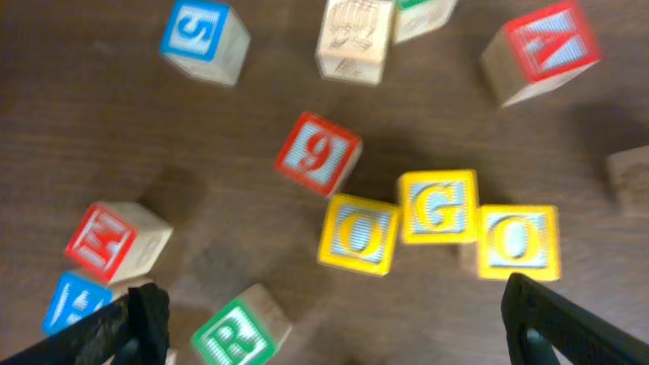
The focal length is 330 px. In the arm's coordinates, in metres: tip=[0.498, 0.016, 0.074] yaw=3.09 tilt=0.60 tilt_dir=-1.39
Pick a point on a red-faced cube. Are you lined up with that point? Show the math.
Red-faced cube: pixel (322, 147)
Going straight down, the gripper lands at: (345, 265)
Gap right in the picture ≈ -0.008 m
Gap up in the picture ≈ 0.056 m
Picture right, in the arm's axes = (cos(yaw), sin(yaw)) = (cos(3.09), sin(3.09)) = (-0.999, 0.052)
Picture up, in the arm's axes = (-sin(yaw), cos(yaw)) = (-0.052, -0.999)
Move = gap right × picture right + gap up × picture up = -0.008 × (-0.999, 0.052) + 0.056 × (-0.052, -0.999) = (0.005, -0.056) m
Goal = tip + move = (0.498, 0.016) + (0.005, -0.056) = (0.503, -0.040) m
Length of the move = √(0.005² + (-0.056)²) = 0.056 m
Lined up (within 0.02 m)? 0.056 ≥ 0.02, so no
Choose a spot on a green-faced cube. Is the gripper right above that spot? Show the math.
Green-faced cube: pixel (241, 336)
Going straight down, the gripper lands at: (345, 265)
Gap right in the picture ≈ -0.044 m
Gap up in the picture ≈ -0.029 m
Picture right, in the arm's axes = (cos(yaw), sin(yaw)) = (cos(3.09), sin(3.09)) = (-0.999, 0.052)
Picture up, in the arm's axes = (-sin(yaw), cos(yaw)) = (-0.052, -0.999)
Move = gap right × picture right + gap up × picture up = -0.044 × (-0.999, 0.052) + (-0.029) × (-0.052, -0.999) = (0.045, 0.027) m
Goal = tip + move = (0.498, 0.016) + (0.045, 0.027) = (0.543, 0.043) m
Length of the move = √(0.045² + 0.027²) = 0.052 m
Lined up (within 0.02 m)? 0.052 ≥ 0.02, so no
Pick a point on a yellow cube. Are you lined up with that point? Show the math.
Yellow cube: pixel (361, 221)
Going straight down, the gripper lands at: (345, 265)
Gap right in the picture ≈ 0.010 m
Gap up in the picture ≈ 0.023 m
Picture right, in the arm's axes = (cos(yaw), sin(yaw)) = (cos(3.09), sin(3.09)) = (-0.999, 0.052)
Picture up, in the arm's axes = (-sin(yaw), cos(yaw)) = (-0.052, -0.999)
Move = gap right × picture right + gap up × picture up = 0.010 × (-0.999, 0.052) + 0.023 × (-0.052, -0.999) = (-0.011, -0.022) m
Goal = tip + move = (0.498, 0.016) + (-0.011, -0.022) = (0.487, -0.006) m
Length of the move = √((-0.011)² + (-0.022)²) = 0.025 m
Lined up (within 0.02 m)? 0.025 ≥ 0.02, so no
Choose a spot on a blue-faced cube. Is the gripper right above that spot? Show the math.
Blue-faced cube: pixel (206, 42)
Going straight down, the gripper lands at: (345, 265)
Gap right in the picture ≈ -0.067 m
Gap up in the picture ≈ 0.110 m
Picture right, in the arm's axes = (cos(yaw), sin(yaw)) = (cos(3.09), sin(3.09)) = (-0.999, 0.052)
Picture up, in the arm's axes = (-sin(yaw), cos(yaw)) = (-0.052, -0.999)
Move = gap right × picture right + gap up × picture up = -0.067 × (-0.999, 0.052) + 0.110 × (-0.052, -0.999) = (0.061, -0.113) m
Goal = tip + move = (0.498, 0.016) + (0.061, -0.113) = (0.559, -0.097) m
Length of the move = √(0.061² + (-0.113)²) = 0.128 m
Lined up (within 0.02 m)? 0.128 ≥ 0.02, so no
